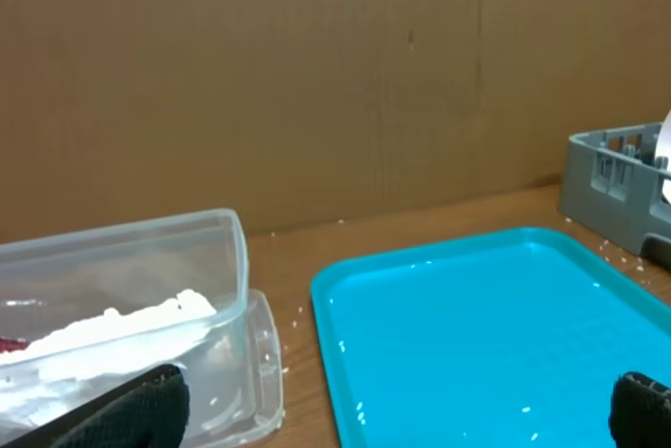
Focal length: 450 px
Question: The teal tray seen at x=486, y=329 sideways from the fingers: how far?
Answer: 77mm right.

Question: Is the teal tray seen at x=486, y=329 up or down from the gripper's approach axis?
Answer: Down.

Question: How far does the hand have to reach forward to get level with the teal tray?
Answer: 251mm.

